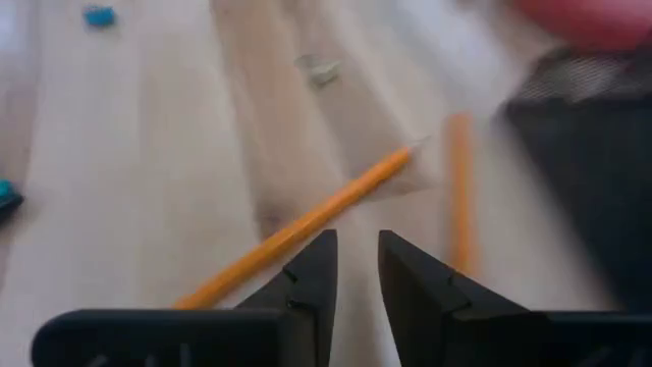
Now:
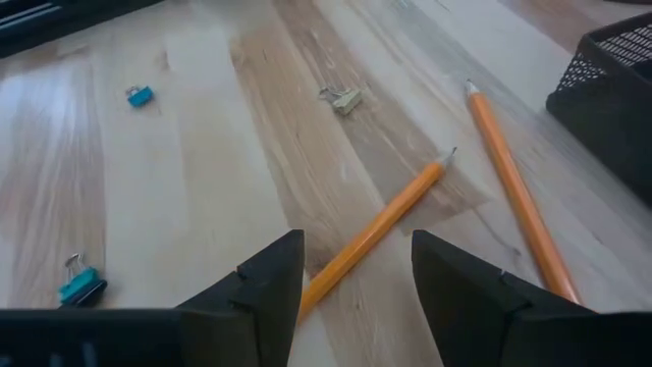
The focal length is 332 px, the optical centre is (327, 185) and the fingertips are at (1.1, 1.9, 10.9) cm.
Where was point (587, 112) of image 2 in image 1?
[537, 120]
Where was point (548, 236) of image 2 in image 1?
[477, 226]
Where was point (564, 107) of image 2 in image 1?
[519, 113]
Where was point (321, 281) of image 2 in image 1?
[274, 243]
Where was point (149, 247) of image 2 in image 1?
[84, 170]
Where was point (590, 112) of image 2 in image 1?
[539, 121]
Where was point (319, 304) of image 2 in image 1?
[269, 265]
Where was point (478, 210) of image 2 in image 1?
[430, 191]
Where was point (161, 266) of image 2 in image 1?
[96, 192]
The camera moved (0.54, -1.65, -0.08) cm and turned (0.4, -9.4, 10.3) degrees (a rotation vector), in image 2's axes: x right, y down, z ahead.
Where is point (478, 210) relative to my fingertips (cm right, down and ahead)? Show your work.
Match in image 1: (430, 191)
Lens distortion: small
Corrected for the turn = (430, 191) rotated by (-0.4, 9.4, -10.3) degrees = (493, 169)
Disparity in y = 169 − 210 = -41 px
Pixels from centre = 169 − 185 = -16 px
Depth = (focal length × move down − pixels from centre × move ahead) / disparity = (332 × (-1.65) − (-16) × (-0.08)) / (-41) = (-547.8 − 1.28) / (-41) = -549.08 / (-41) = 13.4 cm
Right of the camera = (x − centre x) × depth / focal length = (478 − 327) × 13.4 / 332 = 6.1 cm
Down from the camera = (y − centre y) × depth / focal length = (210 − 185) × 13.4 / 332 = 1.0 cm
Offset = (right, down, depth) − fingertips = (6.1, 1.0, 13.4) − (1.1, 1.9, 10.9) = (5.0, -0.9, 2.5) cm
Between the fingers? no
